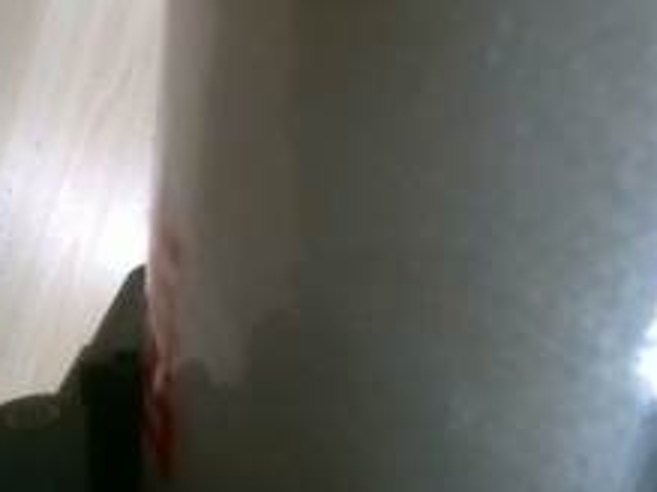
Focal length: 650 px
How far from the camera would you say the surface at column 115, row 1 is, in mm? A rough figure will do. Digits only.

277

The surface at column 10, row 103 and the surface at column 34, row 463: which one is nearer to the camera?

surface at column 34, row 463

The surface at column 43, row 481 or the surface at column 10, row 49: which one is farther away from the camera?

surface at column 10, row 49

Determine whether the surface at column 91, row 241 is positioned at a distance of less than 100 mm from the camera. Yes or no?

No

